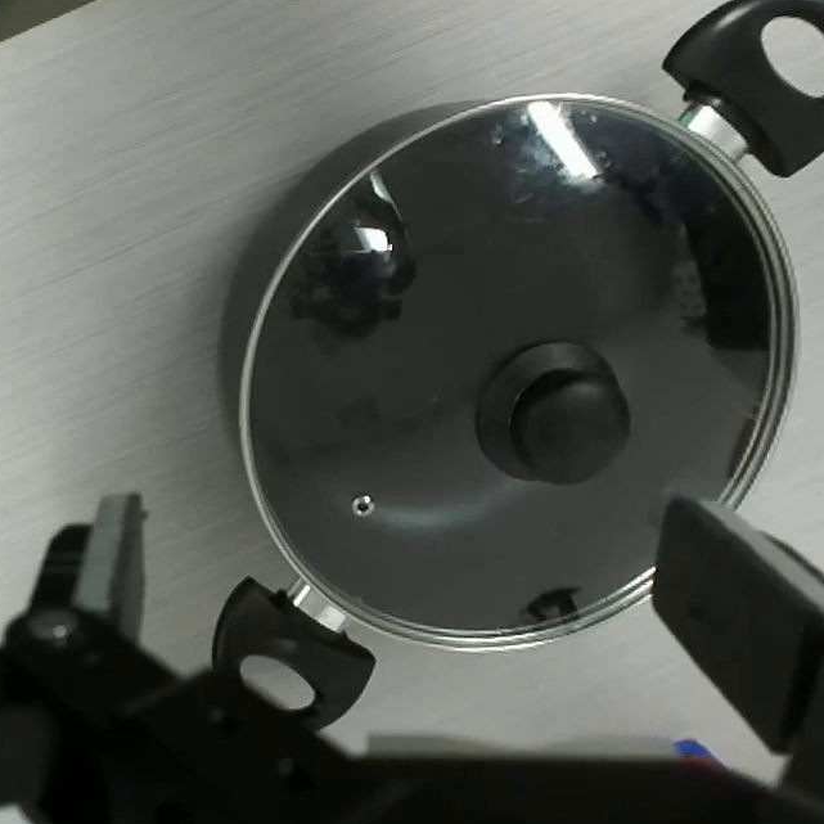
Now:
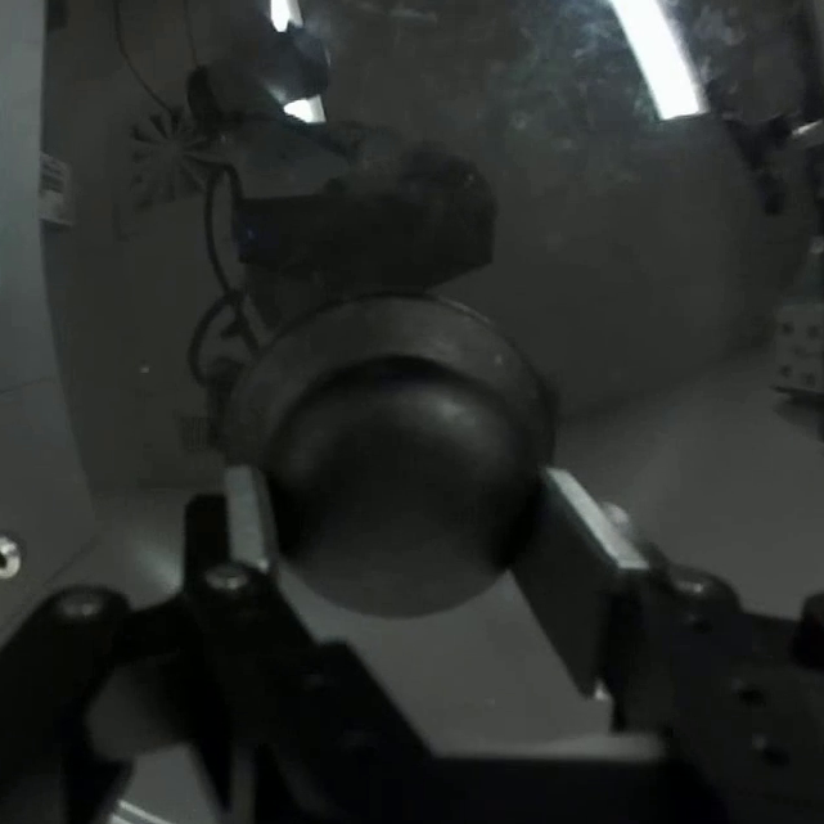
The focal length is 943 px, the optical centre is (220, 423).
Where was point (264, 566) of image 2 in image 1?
on the gripper
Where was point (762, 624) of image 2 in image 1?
on the gripper
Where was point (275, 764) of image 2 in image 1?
on the gripper
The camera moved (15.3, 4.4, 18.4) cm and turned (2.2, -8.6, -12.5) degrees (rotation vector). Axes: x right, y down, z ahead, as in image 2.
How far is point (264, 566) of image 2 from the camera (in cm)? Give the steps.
In image 1: it moves with the camera, so can't triangulate
Estimated depth ≈ 13.0 cm
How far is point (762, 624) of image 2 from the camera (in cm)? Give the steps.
In image 1: it moves with the camera, so can't triangulate
Estimated depth ≈ 12.5 cm
